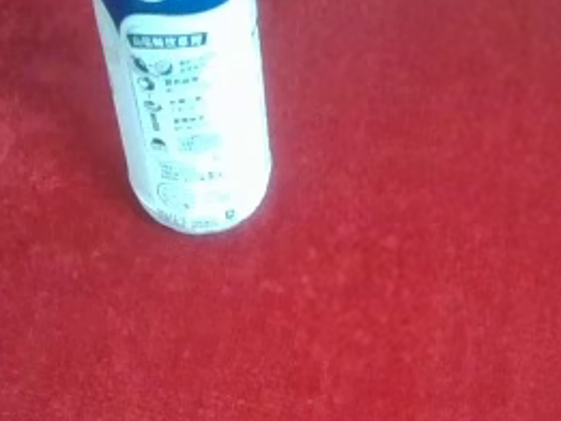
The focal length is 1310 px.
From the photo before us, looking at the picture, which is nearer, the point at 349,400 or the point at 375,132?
the point at 349,400

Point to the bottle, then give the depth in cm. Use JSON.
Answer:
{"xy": [183, 48], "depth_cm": 40.0}

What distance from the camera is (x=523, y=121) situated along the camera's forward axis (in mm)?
498

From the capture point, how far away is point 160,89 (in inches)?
16.24

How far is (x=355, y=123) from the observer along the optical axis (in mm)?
501

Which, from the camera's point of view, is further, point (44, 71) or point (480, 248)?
point (44, 71)

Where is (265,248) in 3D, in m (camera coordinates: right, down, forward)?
(-0.005, 0.013, 0.466)

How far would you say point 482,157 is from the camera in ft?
1.60

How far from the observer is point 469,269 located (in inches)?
17.97

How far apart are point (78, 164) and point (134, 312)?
71 millimetres

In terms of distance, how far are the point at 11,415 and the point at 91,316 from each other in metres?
0.04

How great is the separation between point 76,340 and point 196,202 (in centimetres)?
6.2

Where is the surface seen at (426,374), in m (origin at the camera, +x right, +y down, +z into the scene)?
(0.048, 0.054, 0.430)

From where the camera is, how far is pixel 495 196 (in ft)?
1.56

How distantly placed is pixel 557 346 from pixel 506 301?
24mm

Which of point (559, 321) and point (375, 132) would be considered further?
point (375, 132)

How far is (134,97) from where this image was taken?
421 millimetres

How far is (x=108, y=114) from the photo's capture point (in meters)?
0.51
